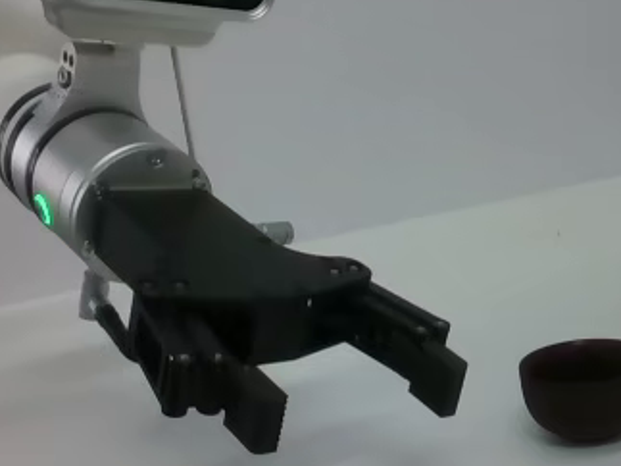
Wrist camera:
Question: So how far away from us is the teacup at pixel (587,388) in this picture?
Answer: 16.8 inches

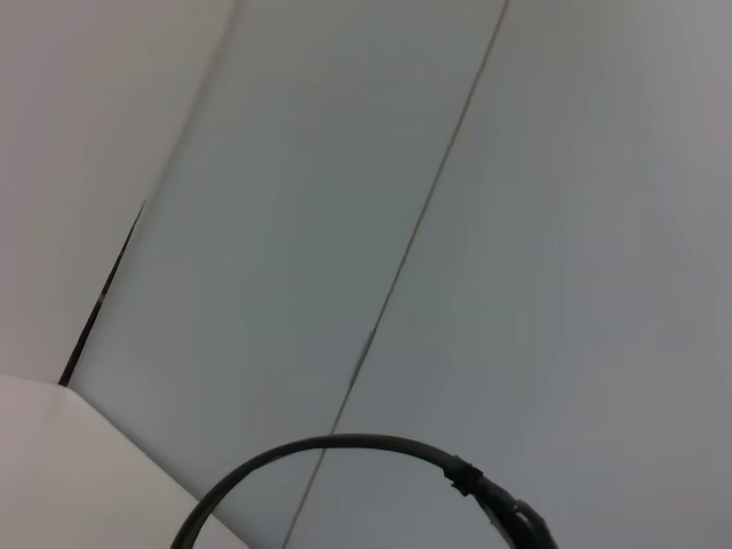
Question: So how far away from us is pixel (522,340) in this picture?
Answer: 19.5 inches

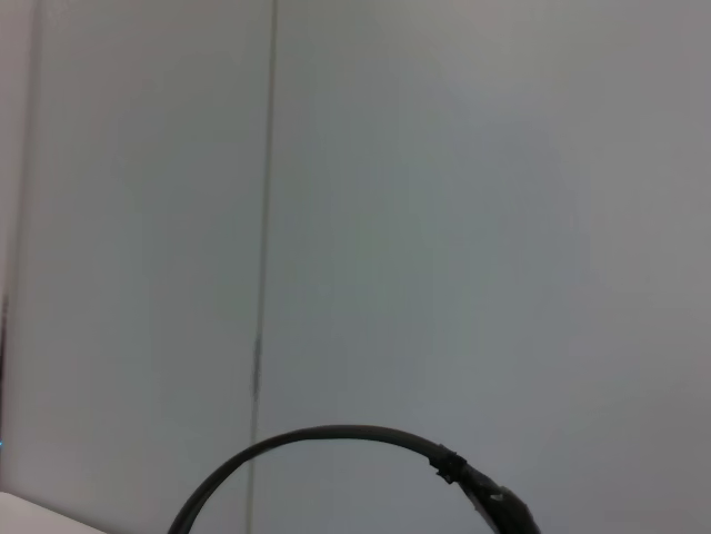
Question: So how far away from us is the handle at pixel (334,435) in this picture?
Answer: 20.9 inches

